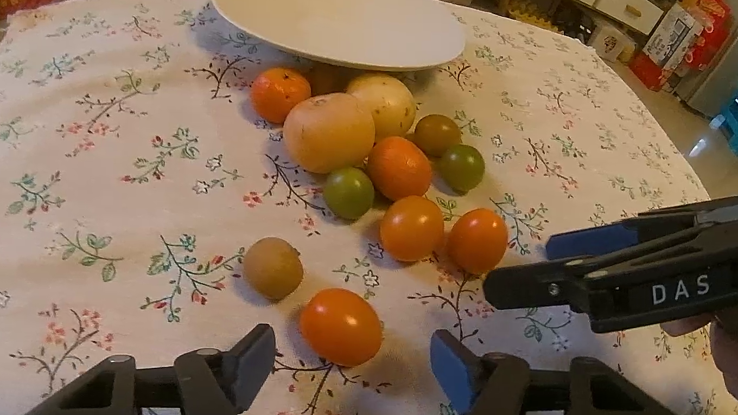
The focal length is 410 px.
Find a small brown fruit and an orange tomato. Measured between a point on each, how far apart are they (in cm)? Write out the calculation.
Small brown fruit: at (272, 266), depth ≈ 16.9 cm
Orange tomato: at (341, 325), depth ≈ 15.9 cm
Offset in the image plane ≈ 3.7 cm
Depth offset = 16.9 - 15.9 = 1.0 cm
Straight-line distance = √(offset in the image plane² + depth offset²) = √(3.7² + 1.0²) = 3.8 cm
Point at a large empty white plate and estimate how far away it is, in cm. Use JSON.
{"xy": [338, 17], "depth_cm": 32.9}
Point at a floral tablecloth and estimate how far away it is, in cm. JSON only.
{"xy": [93, 153], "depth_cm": 19.8}
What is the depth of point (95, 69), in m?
0.229
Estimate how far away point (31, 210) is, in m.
0.169
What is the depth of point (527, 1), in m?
1.252
